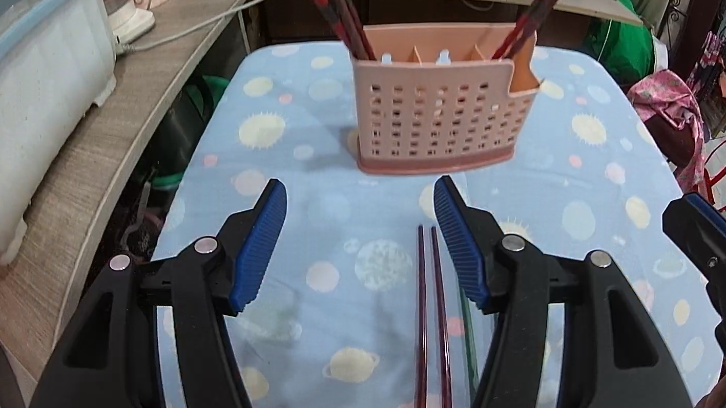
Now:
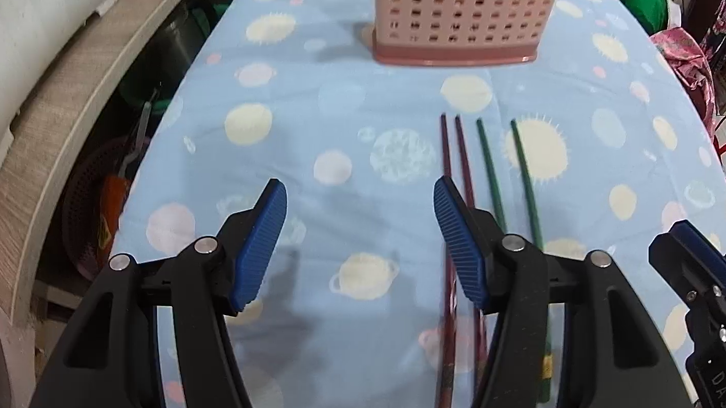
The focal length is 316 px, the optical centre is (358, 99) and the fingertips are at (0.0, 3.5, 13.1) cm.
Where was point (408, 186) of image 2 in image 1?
[388, 292]
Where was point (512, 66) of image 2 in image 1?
[489, 167]
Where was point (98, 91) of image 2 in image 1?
[107, 197]
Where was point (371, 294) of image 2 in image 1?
[356, 378]
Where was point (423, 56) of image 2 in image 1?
[404, 167]
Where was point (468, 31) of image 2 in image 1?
[446, 145]
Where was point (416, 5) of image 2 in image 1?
[396, 129]
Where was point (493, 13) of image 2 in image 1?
[469, 129]
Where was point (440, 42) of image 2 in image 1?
[419, 156]
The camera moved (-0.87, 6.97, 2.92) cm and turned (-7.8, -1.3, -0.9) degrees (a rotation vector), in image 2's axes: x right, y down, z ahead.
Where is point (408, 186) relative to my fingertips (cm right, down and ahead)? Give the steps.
In image 1: (388, 292)
Lens distortion: too large to triangulate
Depth ≈ 22.6 cm
Right of the camera ≈ 3.7 cm
Down from the camera ≈ 6.4 cm
Offset = (right, down, depth) − fingertips = (3.7, 6.4, 22.6) − (0.0, 3.5, 13.1) = (3.7, 2.9, 9.5) cm
Between the fingers? no
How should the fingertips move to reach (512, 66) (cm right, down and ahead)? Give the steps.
In image 1: (489, 167)
Lens distortion: too large to triangulate
Depth ≈ 30.3 cm
Right of the camera ≈ 16.2 cm
Down from the camera ≈ -3.5 cm
Offset = (right, down, depth) − fingertips = (16.2, -3.5, 30.3) − (0.0, 3.5, 13.1) = (16.2, -7.0, 17.2) cm
Between the fingers? no
